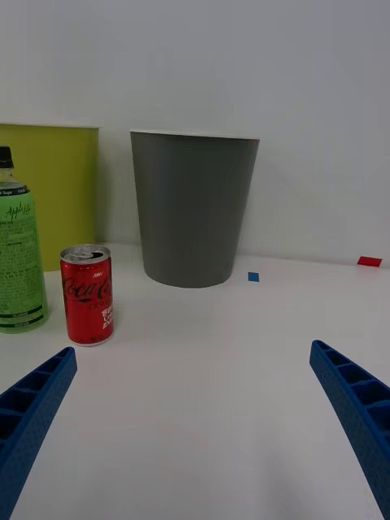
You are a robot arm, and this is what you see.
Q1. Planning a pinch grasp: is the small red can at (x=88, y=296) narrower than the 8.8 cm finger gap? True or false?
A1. true

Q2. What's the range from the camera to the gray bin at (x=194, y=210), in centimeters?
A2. The gray bin at (x=194, y=210) sits about 45.4 cm away.

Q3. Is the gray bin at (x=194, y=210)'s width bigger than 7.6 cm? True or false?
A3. true

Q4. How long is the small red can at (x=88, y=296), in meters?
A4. About 0.112 m, I think.

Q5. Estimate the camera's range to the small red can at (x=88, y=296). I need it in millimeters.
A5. Approximately 334 mm.

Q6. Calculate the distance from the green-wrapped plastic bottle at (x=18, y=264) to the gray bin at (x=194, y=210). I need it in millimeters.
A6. The distance is about 234 mm.

